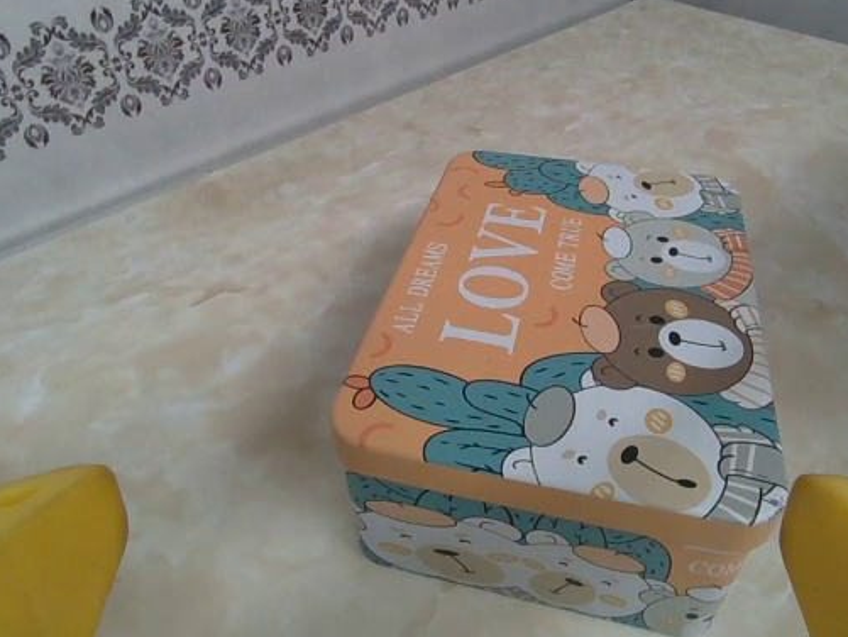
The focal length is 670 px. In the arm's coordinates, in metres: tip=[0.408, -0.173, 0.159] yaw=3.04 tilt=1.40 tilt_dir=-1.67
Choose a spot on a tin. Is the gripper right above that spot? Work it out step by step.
Tin: pixel (559, 343)
Spot straight below the gripper: below the image
Error right in the image ≈ 0.034 m
Error up in the image ≈ 0.107 m
Image right, in the arm's axes = (cos(yaw), sin(yaw)) = (cos(3.04), sin(3.04)) = (-0.995, 0.101)
Image up, in the arm's axes = (-sin(yaw), cos(yaw)) = (-0.101, -0.995)
Move = error right × image right + error up × image up = 0.034 × (-0.995, 0.101) + 0.107 × (-0.101, -0.995) = (-0.045, -0.103) m
New position = tip + move = (0.408, -0.173) + (-0.045, -0.103) = (0.363, -0.276) m
Length of the move = √((-0.045)² + (-0.103)²) = 0.112 m
Lined up (within 0.02 m)? 0.112 ≥ 0.02, so no
